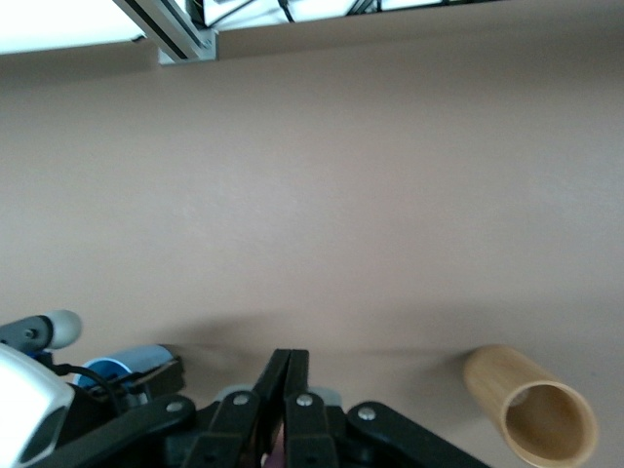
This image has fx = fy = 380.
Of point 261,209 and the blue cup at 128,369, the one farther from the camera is point 261,209.
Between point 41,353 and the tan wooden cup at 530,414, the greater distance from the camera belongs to the tan wooden cup at 530,414.
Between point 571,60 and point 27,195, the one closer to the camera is point 571,60.
